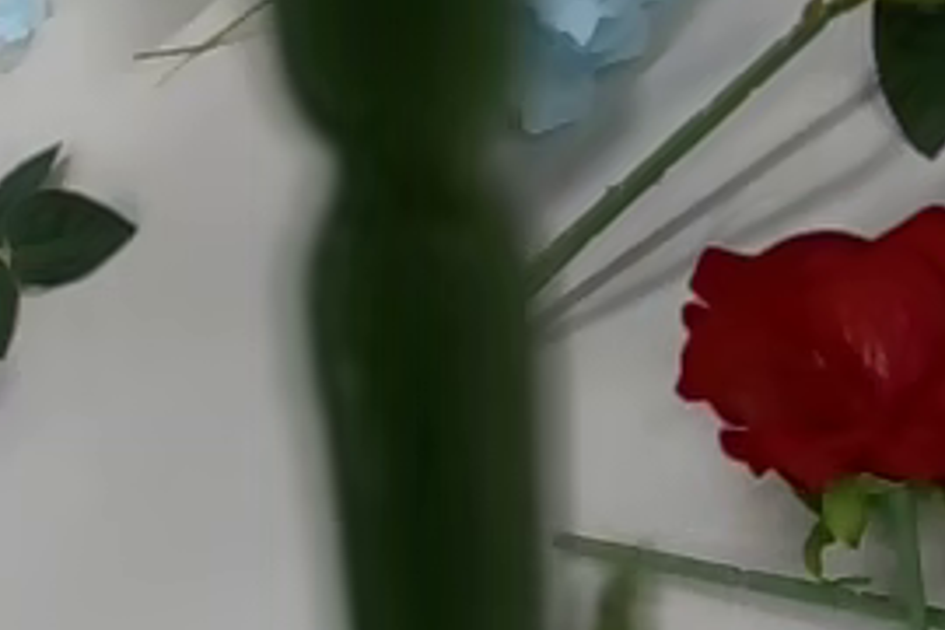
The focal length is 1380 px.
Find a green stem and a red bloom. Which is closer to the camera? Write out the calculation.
Green stem: at (638, 183), depth ≈ 42.3 cm
Red bloom: at (904, 355), depth ≈ 31.0 cm
Depths: 31.0 < 42.3
Answer: red bloom
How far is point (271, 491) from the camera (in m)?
0.49
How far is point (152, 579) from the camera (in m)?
0.50
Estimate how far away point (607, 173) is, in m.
0.46
